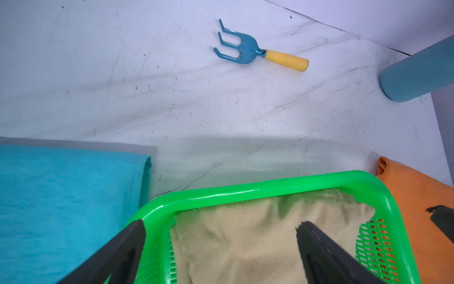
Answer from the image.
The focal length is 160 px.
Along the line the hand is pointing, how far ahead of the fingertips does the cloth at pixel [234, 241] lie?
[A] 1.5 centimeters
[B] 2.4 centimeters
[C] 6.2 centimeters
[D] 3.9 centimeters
[C] 6.2 centimeters
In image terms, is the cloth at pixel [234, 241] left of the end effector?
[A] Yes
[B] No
[B] No
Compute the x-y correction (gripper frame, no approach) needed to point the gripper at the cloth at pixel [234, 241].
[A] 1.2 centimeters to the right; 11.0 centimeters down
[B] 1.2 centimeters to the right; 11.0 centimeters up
[A] 1.2 centimeters to the right; 11.0 centimeters down
